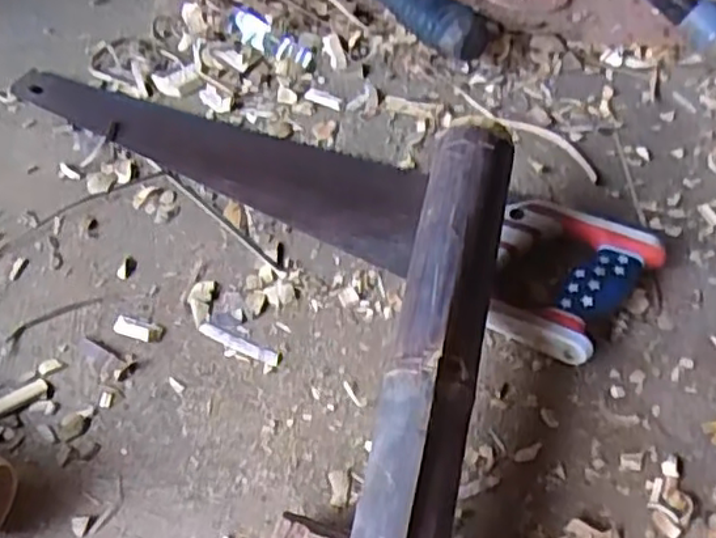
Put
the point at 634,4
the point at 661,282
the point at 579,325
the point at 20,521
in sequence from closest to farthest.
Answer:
1. the point at 20,521
2. the point at 579,325
3. the point at 661,282
4. the point at 634,4

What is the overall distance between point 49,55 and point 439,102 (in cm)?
34.1

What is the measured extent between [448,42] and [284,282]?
0.236m

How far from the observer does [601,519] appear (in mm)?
482

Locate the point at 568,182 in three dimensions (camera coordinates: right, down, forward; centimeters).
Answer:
(16.2, -6.7, 60.5)

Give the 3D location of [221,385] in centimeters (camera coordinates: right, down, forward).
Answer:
(-9.1, 7.8, 51.9)

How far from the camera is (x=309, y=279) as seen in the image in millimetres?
559

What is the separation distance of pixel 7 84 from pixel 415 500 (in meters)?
0.500

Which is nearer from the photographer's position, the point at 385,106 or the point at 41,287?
the point at 41,287

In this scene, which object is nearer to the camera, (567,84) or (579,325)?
(579,325)

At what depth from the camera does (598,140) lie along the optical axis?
2.079ft

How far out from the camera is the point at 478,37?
0.618 meters

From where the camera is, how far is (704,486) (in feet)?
1.618

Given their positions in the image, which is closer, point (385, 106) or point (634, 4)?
point (385, 106)

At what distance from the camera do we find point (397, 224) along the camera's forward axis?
0.576 meters

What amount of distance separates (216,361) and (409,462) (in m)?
0.176

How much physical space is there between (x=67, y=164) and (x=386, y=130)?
25.5 cm

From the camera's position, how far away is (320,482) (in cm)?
48.6

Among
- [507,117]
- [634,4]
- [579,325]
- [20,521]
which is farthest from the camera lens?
[634,4]

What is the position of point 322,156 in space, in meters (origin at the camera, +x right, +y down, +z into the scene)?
(-0.028, -0.089, 0.618)

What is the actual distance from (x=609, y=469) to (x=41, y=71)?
1.785ft

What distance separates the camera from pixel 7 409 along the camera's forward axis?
499 millimetres

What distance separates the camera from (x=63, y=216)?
0.580 metres
